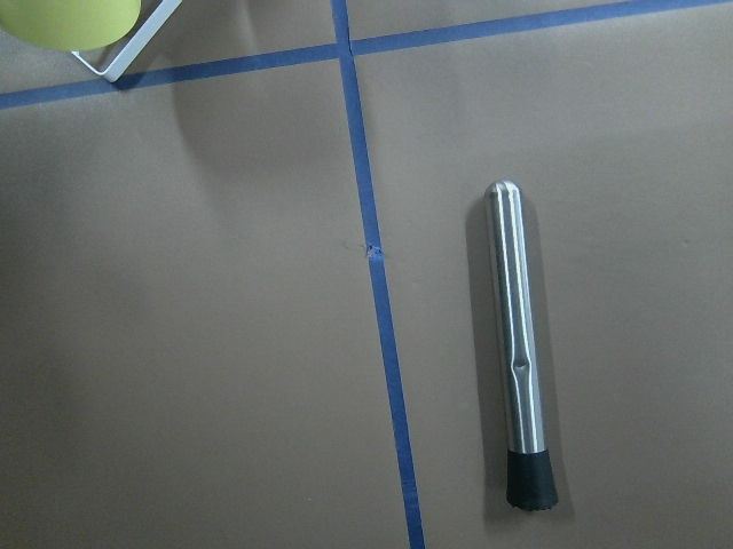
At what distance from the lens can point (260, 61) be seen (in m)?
0.35

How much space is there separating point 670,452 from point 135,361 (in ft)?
1.19

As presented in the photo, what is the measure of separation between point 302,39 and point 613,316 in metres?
0.28

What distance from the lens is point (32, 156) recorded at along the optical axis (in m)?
0.35

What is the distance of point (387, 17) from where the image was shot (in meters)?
0.35

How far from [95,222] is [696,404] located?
41.9 centimetres

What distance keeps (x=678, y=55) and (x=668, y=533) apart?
12.65 inches

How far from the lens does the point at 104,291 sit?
1.155 ft

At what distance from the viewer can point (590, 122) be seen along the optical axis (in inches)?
13.85

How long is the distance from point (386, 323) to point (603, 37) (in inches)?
9.33

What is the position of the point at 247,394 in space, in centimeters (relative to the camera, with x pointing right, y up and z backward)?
(-7.9, -7.8, -35.5)

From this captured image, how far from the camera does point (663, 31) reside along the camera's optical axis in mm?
351

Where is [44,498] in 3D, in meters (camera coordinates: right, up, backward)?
(-0.216, -0.148, -0.355)

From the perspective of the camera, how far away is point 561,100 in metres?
0.35

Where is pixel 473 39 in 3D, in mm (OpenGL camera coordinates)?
(70, 157, -350)

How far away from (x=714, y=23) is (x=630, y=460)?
0.975ft

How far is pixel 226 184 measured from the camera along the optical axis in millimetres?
351

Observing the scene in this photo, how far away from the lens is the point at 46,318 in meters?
0.35
